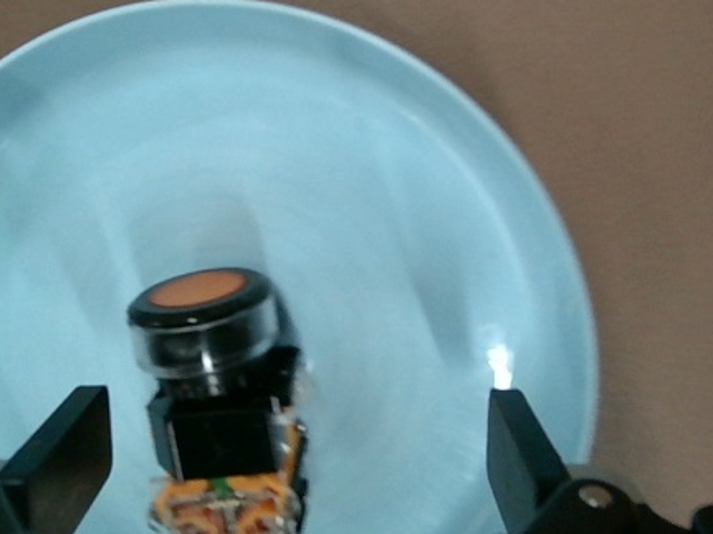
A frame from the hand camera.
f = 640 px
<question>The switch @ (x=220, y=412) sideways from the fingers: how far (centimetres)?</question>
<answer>Should be 1.7 cm to the left.</answer>
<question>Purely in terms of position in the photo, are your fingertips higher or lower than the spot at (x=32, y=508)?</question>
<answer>In the photo, the fingertips appear higher than the spot at (x=32, y=508).</answer>
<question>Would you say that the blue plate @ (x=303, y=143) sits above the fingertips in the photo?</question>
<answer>Yes.</answer>
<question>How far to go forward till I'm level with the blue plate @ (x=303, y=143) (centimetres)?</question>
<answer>The blue plate @ (x=303, y=143): 0.6 cm.</answer>
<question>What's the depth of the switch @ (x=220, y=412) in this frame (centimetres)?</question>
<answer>I'd say 14.9 cm.</answer>
